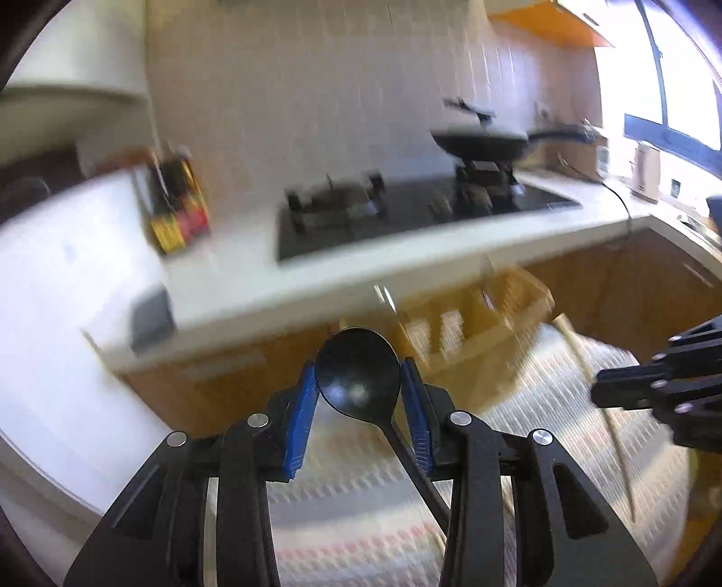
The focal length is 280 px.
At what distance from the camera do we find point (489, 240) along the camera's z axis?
0.388m

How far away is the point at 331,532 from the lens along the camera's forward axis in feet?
0.645

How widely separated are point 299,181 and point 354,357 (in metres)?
0.821

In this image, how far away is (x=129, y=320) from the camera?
1.074 ft

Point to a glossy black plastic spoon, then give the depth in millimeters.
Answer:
[357,375], 114 millimeters

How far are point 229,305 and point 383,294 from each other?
0.208 m

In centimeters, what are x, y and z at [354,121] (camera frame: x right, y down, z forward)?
(-2.0, -56.1, 74.3)

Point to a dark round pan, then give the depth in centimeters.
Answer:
(481, 145), 53.2 centimeters

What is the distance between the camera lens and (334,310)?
36.8 centimetres

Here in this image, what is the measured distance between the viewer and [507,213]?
474mm

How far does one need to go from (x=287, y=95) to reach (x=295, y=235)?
1.721 feet

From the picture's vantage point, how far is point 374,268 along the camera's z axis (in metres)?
0.359

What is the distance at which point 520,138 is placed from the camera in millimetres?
474

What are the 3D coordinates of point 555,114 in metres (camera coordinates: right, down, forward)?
(0.907, -0.859, 0.828)

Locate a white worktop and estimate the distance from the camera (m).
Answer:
[406,253], 0.381 m

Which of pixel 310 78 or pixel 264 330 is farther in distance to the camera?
pixel 310 78

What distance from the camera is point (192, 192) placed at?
24.45 inches

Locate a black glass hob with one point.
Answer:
(406,212)

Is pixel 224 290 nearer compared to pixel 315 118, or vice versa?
pixel 224 290

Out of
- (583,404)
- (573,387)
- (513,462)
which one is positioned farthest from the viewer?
(573,387)

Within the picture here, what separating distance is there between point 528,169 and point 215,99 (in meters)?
1.177
